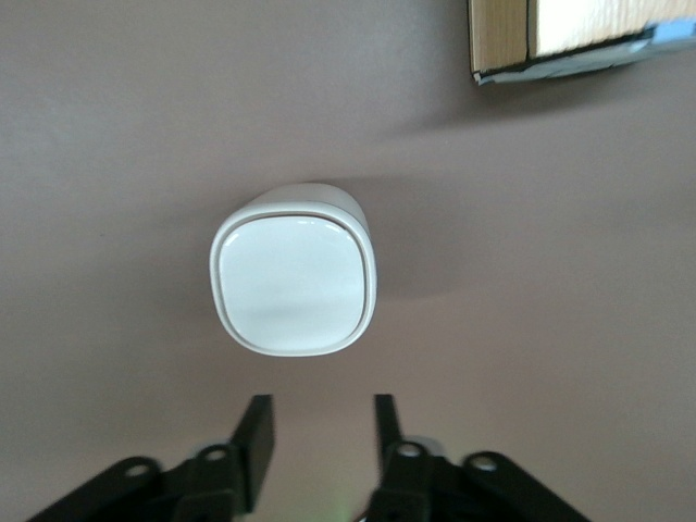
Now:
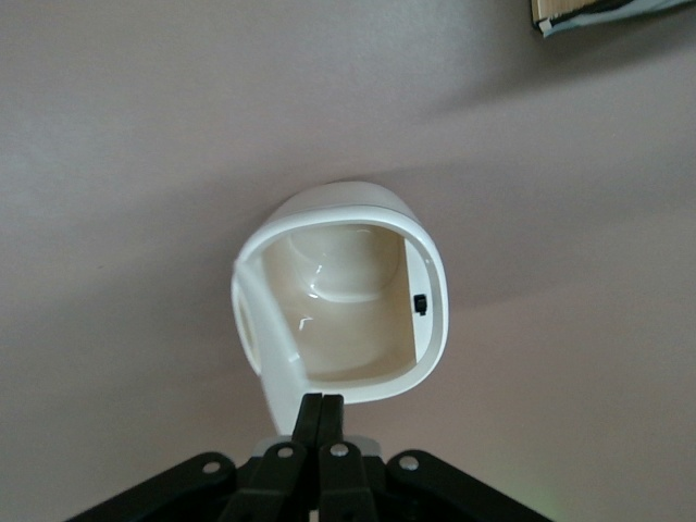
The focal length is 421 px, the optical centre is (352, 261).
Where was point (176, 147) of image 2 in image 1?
[176, 141]
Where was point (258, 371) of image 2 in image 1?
[224, 323]
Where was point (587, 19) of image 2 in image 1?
[505, 76]
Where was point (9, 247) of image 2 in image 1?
[25, 210]
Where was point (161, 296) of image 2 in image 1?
[151, 264]
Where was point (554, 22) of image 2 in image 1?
[482, 75]
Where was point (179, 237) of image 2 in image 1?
[172, 216]
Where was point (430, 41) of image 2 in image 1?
[389, 78]
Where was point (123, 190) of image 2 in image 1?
[128, 172]
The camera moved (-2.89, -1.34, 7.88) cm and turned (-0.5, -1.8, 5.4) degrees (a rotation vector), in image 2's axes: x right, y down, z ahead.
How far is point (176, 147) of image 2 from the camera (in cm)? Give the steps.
In image 1: (176, 141)
Lens distortion: small
With the camera's turn undone = (176, 141) rotated by (0.5, 1.8, -5.4) degrees = (180, 155)
Disparity in y = 155 − 147 = 8 px, too small to triangulate
Estimated depth ≈ 35.3 cm
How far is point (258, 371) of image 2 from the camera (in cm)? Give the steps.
In image 1: (224, 323)
Lens distortion: small
With the camera's turn undone = (224, 323) rotated by (0.5, 1.8, -5.4) degrees = (245, 330)
Disparity in y = 330 − 371 = -41 px
Pixels from centre = 330 − 261 = 69 px
Depth = (focal length × move down − pixels from centre × move ahead) ÷ disparity = (421 × (-1.34) − 69 × 7.88) ÷ (-41) = (-564.14 − 543.72) ÷ (-41) = -1107.86 ÷ (-41) = 27.0 cm
